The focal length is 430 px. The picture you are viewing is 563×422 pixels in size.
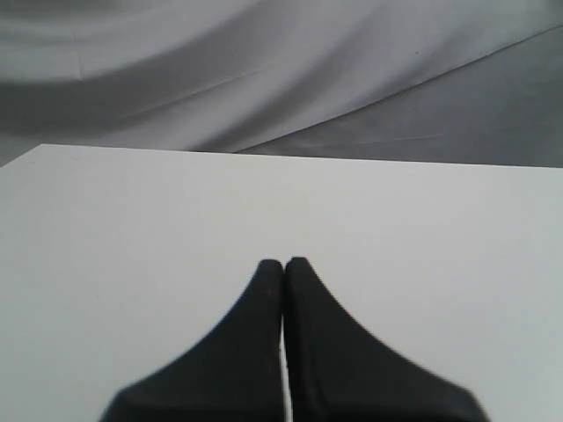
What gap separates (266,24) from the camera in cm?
105.5

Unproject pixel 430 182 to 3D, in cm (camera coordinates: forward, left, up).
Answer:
(62.7, -21.7, 1.3)

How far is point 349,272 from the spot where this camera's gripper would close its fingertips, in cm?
33.8

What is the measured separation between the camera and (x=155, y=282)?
0.44 meters

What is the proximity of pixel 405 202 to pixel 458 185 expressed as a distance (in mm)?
99

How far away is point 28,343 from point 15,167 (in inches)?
16.03

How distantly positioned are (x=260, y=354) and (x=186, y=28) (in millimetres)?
1089

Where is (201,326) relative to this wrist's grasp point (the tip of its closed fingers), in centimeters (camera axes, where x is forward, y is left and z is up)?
(26.7, 7.2, -8.8)

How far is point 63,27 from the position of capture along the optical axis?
1050 millimetres

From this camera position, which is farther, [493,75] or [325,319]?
[493,75]

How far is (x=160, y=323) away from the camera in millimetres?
393

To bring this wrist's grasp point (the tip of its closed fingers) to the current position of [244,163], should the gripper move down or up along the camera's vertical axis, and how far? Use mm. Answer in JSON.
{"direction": "up", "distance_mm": 76}

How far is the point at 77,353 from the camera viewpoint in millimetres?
364

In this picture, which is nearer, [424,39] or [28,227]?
[28,227]

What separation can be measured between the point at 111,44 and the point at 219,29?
0.877 ft

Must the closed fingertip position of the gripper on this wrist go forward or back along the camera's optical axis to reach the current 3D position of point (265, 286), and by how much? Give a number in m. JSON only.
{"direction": "back", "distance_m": 0.021}

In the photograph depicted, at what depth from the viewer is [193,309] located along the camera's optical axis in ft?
1.33

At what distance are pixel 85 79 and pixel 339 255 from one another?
2.986 feet

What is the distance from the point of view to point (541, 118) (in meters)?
1.19

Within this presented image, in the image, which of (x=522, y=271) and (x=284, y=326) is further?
(x=522, y=271)

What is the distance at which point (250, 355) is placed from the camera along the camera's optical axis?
70 millimetres

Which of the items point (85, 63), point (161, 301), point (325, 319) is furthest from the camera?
point (85, 63)

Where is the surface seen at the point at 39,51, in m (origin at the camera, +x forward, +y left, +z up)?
(1.071, 0.589, 0.343)

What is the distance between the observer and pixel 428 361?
345mm

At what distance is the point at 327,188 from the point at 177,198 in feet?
0.69

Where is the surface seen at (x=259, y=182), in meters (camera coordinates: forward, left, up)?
(0.638, 0.029, 0.014)

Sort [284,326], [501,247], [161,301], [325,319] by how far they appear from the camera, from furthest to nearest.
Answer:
1. [501,247]
2. [161,301]
3. [284,326]
4. [325,319]
